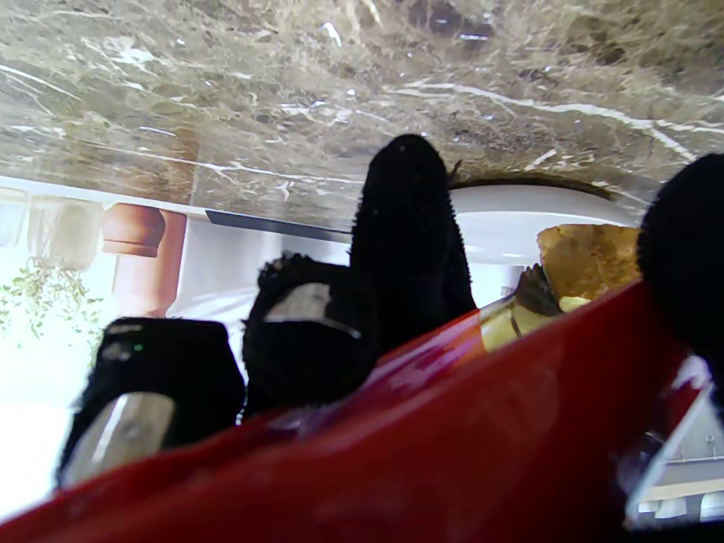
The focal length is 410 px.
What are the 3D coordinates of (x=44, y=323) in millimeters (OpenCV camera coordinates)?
(-425, 69, 564)

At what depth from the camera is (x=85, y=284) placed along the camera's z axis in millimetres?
580

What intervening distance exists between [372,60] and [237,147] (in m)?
0.170

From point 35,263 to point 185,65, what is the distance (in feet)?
1.608

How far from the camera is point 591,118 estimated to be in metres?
0.241

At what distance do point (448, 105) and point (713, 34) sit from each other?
4.84 inches

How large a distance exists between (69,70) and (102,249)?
398 millimetres

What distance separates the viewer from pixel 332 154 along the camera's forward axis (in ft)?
1.095

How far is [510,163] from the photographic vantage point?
31.5 cm

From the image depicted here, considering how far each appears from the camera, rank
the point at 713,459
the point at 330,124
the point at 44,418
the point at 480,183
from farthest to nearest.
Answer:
the point at 713,459 > the point at 44,418 > the point at 480,183 > the point at 330,124

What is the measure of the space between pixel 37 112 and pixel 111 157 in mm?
82

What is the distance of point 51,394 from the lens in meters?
0.559

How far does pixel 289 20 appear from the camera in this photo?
18.6 cm

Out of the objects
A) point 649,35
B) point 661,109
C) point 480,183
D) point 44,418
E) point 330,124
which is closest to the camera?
point 649,35

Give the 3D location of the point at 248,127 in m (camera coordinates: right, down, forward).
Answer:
(-0.081, -0.104, 0.299)

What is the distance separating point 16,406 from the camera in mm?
545

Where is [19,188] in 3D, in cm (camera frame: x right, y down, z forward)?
(-45.3, -11.0, 55.5)

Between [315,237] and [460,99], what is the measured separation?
0.462 m

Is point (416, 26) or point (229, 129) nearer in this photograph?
point (416, 26)

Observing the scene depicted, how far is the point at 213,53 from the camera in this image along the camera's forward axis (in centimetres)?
21.6

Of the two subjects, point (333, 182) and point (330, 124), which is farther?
point (333, 182)

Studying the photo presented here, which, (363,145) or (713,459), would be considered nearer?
(363,145)

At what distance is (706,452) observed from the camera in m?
0.896
